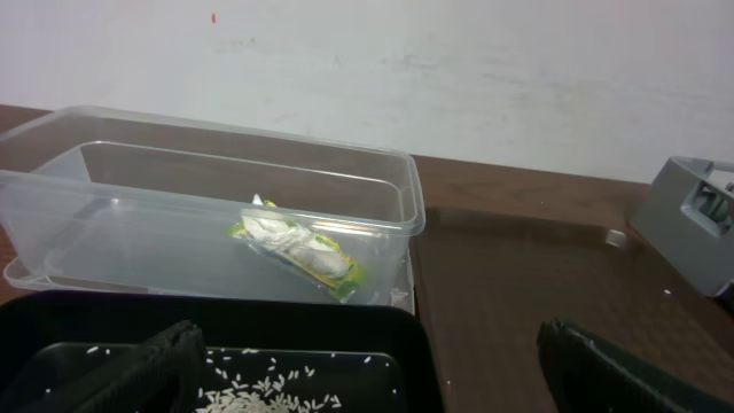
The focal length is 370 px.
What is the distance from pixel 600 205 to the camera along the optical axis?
1.822 feet

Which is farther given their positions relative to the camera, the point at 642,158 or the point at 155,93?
the point at 642,158

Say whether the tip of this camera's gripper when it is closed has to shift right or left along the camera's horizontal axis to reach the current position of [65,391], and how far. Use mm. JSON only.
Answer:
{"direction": "left", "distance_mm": 48}

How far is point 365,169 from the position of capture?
365 mm

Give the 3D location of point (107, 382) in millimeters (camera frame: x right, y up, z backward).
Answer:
(-45, -30, -62)

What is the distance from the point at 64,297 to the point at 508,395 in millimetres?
311

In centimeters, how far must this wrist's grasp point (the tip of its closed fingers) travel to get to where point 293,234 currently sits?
16.8

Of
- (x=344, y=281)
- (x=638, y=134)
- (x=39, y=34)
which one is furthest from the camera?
(x=638, y=134)

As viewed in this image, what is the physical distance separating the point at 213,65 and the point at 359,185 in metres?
0.322

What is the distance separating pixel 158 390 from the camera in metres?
0.077

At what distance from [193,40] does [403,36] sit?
11.53 inches

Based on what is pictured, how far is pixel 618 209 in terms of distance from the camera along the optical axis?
55.3 cm

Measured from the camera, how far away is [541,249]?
17.01 inches

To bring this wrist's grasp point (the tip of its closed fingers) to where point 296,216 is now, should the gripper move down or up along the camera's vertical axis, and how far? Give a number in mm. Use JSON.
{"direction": "up", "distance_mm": 28}

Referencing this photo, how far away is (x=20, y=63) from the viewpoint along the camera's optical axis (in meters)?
0.522

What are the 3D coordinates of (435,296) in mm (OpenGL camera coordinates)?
(60, -82, -342)

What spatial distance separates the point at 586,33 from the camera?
528 mm

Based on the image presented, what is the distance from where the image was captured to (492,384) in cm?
27.1

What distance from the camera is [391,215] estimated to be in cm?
37.4

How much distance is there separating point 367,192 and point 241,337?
0.180 metres

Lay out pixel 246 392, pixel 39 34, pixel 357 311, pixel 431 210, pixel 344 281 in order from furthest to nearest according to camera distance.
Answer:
pixel 39 34, pixel 431 210, pixel 344 281, pixel 357 311, pixel 246 392

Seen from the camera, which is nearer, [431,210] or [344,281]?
[344,281]

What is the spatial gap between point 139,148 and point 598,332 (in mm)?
466

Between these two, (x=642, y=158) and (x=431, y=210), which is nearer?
(x=431, y=210)

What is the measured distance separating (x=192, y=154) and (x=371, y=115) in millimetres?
290

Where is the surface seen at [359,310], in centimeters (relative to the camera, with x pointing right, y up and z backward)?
(-0.8, -7.4, -26.9)

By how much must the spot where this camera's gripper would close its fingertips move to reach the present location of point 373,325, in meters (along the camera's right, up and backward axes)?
(0.003, -0.053, -0.179)
